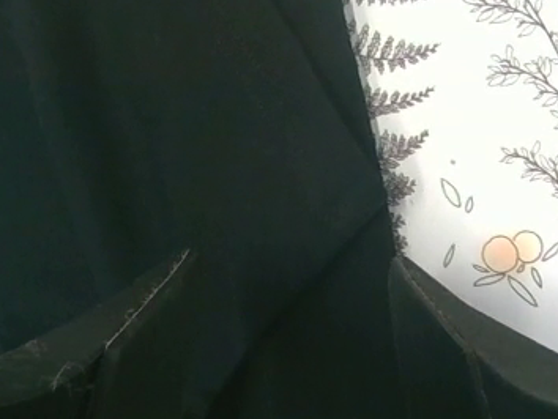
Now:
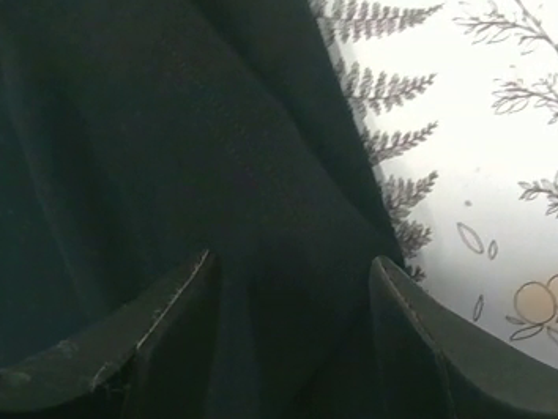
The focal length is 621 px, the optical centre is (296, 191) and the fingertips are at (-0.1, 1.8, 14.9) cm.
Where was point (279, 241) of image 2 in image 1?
[280, 172]
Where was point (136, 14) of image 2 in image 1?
out of view
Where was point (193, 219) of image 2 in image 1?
[196, 145]
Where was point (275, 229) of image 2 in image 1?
[277, 161]
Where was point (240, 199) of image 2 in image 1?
[247, 130]
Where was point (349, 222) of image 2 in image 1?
[350, 163]
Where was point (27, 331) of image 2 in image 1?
out of view
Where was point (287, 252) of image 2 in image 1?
[286, 184]
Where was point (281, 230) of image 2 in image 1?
[283, 163]
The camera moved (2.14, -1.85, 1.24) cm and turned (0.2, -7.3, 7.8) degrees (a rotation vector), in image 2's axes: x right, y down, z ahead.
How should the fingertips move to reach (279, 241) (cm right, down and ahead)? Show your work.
Same point in image 1: (280, 172)
Lens distortion: small
Corrected for the turn = (280, 172) rotated by (-0.2, 7.3, -7.8) degrees = (357, 171)
Shift in x = 357 - 279 = 78 px
Pixels from centre = 357 - 296 = 61 px
Depth = (focal length * move right - pixels from centre * move ahead) / shift = (621 * 2.14 - 61 * 1.24) / 78 = (1328.94 - 75.64) / 78 = 1253.3 / 78 = 16.1 cm
Right of the camera = (x - centre x) * depth / focal length = (279 - 296) * 16.1 / 621 = -0.4 cm
Down from the camera = (y - centre y) * depth / focal length = (241 - 191) * 16.1 / 621 = 1.3 cm
From the fingertips = (right, down, depth) - fingertips = (-0.4, 1.3, 16.1) - (-0.1, 1.8, 14.9) = (-0.3, -0.5, 1.2) cm
Between the fingers? maybe
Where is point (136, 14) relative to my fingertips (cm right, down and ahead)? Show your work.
Same point in image 1: out of view, so can't triangulate
Depth by eye: about 18.0 cm
Right of the camera = (x - centre x) * depth / focal length = (136 - 296) * 18.0 / 621 = -4.6 cm
Down from the camera = (y - centre y) * depth / focal length = (14 - 191) * 18.0 / 621 = -5.1 cm
From the fingertips = (right, down, depth) - fingertips = (-4.6, -5.1, 18.0) - (-0.1, 1.8, 14.9) = (-4.5, -6.9, 3.1) cm
Between the fingers? no
